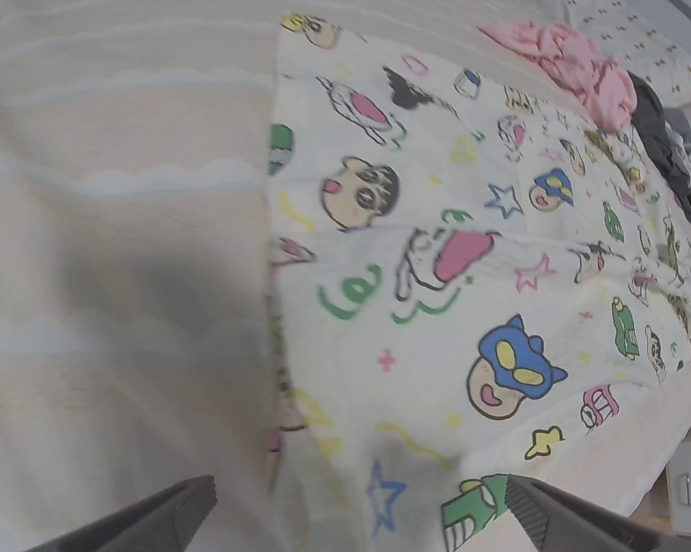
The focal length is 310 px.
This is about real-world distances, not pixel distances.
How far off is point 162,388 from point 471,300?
0.408 feet

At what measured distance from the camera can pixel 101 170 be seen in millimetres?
121

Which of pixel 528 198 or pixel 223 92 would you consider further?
pixel 528 198

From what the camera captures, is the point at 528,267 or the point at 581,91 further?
the point at 581,91

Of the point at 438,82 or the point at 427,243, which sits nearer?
the point at 427,243

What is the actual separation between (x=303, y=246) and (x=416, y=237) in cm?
4.1

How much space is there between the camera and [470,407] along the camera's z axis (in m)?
0.109

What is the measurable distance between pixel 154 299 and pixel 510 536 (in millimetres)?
190

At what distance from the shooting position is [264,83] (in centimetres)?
17.1

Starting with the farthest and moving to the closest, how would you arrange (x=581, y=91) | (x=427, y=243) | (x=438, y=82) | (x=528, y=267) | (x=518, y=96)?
(x=581, y=91), (x=518, y=96), (x=438, y=82), (x=528, y=267), (x=427, y=243)

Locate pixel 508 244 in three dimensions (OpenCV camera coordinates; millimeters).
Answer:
(74, -16, 132)

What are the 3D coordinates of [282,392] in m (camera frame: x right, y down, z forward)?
(-0.020, 0.037, 0.093)

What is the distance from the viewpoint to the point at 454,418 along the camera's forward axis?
10.6 cm

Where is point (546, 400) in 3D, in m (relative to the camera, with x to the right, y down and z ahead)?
(0.095, 0.056, 0.121)

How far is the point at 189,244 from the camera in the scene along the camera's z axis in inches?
4.71

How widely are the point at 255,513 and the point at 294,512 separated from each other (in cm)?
1.7

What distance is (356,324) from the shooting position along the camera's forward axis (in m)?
0.097

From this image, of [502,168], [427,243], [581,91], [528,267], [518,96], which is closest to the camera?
[427,243]

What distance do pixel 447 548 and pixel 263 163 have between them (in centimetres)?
18.2

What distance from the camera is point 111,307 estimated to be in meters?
0.097

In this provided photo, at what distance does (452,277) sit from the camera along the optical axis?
4.85 inches

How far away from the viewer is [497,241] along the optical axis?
129 mm

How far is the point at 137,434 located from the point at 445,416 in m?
0.111
